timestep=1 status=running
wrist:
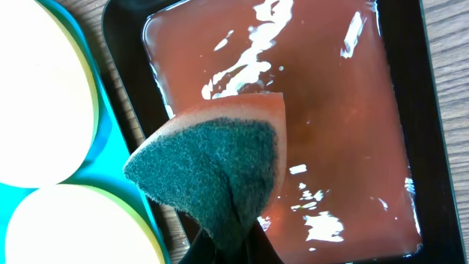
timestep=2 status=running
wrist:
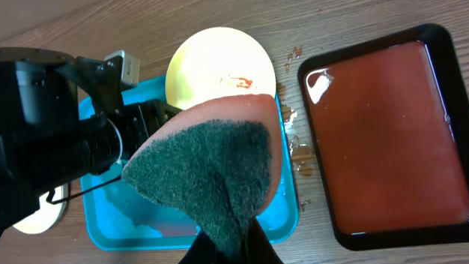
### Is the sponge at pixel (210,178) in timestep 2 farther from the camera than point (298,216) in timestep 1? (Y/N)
N.

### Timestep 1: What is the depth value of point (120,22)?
17.1 cm.

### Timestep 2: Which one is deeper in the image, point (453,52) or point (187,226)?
Point (187,226).

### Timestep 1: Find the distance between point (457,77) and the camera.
16.8 cm.

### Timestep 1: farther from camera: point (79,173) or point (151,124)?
Point (79,173).

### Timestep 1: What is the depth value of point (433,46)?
16.6 cm.

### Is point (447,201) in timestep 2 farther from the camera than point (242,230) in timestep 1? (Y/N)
Y.

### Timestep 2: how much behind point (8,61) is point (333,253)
20.3 cm.

